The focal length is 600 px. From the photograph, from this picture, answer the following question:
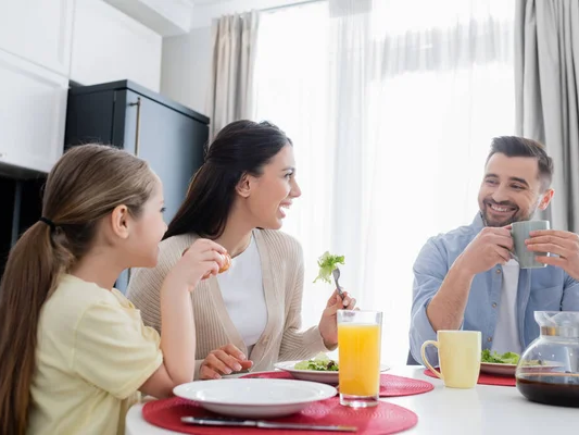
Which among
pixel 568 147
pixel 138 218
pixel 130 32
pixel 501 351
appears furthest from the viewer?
pixel 130 32

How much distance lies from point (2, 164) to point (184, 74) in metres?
1.55

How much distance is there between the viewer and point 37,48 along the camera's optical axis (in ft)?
9.68

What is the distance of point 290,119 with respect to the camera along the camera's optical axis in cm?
369

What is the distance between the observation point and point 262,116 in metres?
3.74

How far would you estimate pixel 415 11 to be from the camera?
3.38 meters

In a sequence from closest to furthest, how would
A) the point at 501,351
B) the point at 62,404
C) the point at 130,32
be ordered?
1. the point at 62,404
2. the point at 501,351
3. the point at 130,32

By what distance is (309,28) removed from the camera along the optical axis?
12.2ft

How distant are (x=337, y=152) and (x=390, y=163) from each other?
1.04 ft

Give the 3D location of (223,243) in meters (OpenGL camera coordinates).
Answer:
(-0.19, -0.07, -1.75)

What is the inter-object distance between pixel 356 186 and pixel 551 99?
3.60 ft

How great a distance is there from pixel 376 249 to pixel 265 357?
1696 mm

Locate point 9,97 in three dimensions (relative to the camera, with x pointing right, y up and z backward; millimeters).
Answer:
(-1317, 564, -2837)

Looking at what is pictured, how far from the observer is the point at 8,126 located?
283 cm

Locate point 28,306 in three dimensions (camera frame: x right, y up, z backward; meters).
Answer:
(-0.42, -0.14, -0.96)

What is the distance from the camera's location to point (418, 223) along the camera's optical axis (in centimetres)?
323

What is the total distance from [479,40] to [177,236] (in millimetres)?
2263

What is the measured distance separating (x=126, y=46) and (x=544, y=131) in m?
2.34

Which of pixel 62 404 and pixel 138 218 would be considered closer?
pixel 62 404

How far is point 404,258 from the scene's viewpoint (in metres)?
3.24

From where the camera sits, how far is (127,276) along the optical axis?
3.13 meters

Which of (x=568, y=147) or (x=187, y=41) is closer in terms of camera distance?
(x=568, y=147)

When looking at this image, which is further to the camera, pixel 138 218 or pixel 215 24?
pixel 215 24
